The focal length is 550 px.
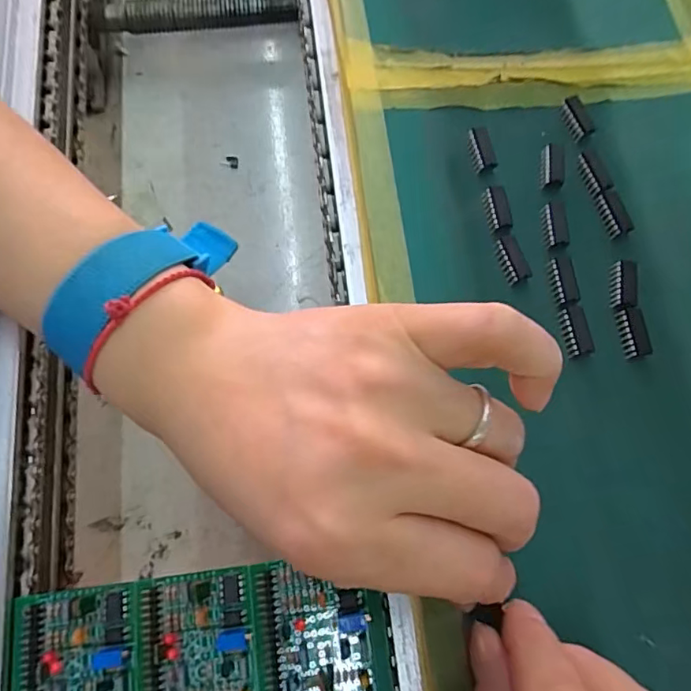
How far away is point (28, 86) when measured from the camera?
255 mm

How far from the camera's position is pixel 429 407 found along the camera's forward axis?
13.7 centimetres

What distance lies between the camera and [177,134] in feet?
1.240

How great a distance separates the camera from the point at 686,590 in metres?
0.194

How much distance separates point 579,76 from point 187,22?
0.260m

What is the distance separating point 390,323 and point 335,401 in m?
0.027

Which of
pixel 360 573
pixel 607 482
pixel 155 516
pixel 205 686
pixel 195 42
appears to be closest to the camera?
pixel 360 573

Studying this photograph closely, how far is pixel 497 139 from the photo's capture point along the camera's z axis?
9.46 inches

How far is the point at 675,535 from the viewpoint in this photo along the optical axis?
0.199 metres

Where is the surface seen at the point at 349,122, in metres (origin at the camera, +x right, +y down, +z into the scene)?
(0.002, -0.097, 0.239)

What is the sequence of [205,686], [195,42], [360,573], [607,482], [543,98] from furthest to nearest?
[195,42]
[543,98]
[607,482]
[205,686]
[360,573]

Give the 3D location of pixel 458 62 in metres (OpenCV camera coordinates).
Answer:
(0.052, -0.129, 0.250)

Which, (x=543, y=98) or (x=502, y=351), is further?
(x=543, y=98)

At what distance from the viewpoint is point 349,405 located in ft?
0.432

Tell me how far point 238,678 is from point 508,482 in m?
0.119

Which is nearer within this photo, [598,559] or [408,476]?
[408,476]

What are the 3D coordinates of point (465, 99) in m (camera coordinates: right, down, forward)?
(0.054, -0.111, 0.246)

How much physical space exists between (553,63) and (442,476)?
0.217 meters

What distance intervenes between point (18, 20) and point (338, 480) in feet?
0.905

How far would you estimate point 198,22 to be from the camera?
0.368m

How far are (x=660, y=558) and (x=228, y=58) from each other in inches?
16.36

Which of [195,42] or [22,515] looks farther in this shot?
[195,42]

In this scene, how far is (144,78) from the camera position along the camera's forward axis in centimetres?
39.1
